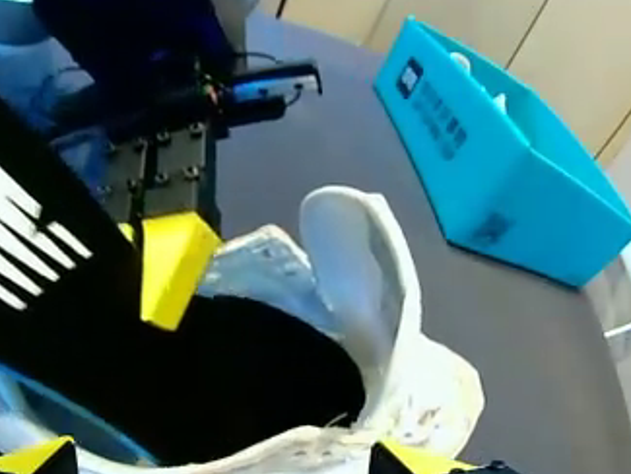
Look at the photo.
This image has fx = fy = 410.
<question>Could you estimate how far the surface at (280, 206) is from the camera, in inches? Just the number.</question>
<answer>13.9</answer>
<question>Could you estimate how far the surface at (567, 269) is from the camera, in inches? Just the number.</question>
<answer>19.4</answer>
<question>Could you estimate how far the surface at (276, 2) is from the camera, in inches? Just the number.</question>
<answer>66.3</answer>
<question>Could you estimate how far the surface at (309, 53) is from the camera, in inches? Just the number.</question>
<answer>26.3</answer>
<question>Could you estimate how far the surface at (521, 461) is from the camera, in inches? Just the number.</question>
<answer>11.2</answer>
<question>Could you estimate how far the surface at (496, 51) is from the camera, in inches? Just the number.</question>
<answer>83.0</answer>
